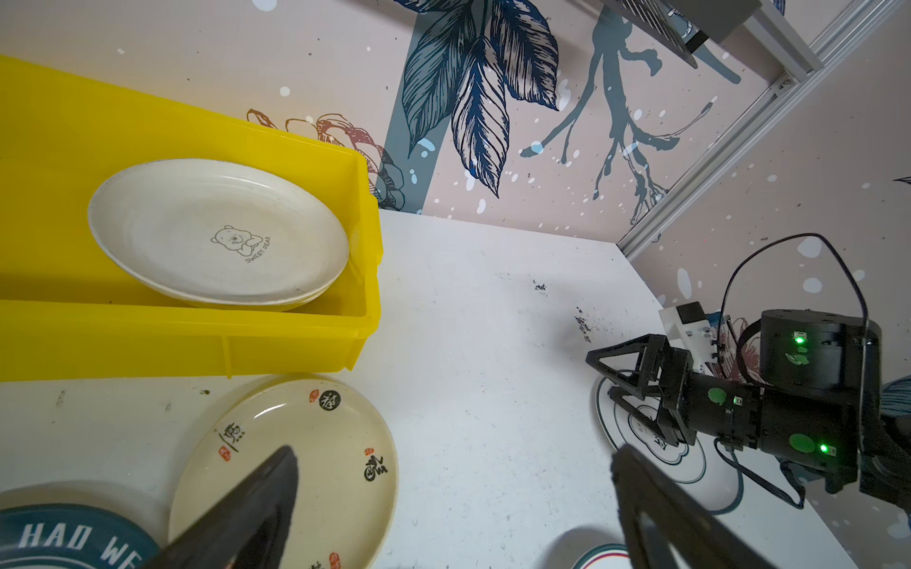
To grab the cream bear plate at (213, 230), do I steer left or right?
Left.
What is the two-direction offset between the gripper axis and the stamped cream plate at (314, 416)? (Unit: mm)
120 mm left, then 142 mm down.
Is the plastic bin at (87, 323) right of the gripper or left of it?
Left.
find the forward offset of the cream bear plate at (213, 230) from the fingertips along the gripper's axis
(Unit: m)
0.236 m.
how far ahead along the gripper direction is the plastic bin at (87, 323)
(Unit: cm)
9.5 cm.
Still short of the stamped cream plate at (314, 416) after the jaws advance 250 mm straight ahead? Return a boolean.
False
